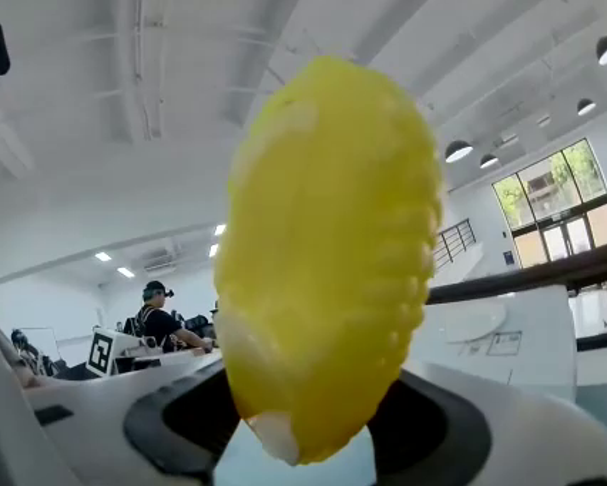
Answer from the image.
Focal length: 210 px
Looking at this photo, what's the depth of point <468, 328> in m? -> About 0.319 meters from the camera.
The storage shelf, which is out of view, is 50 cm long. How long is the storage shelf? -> The storage shelf is 50 cm long.
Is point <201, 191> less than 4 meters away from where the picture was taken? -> yes
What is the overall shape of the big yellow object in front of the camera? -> A rounded, elongated oval
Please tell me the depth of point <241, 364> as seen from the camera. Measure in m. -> Roughly 0.066 meters.
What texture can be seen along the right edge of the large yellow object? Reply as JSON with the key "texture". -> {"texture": "bumpy"}
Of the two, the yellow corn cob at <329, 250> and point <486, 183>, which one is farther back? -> I think point <486, 183>.
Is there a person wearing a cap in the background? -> Yes, there is.
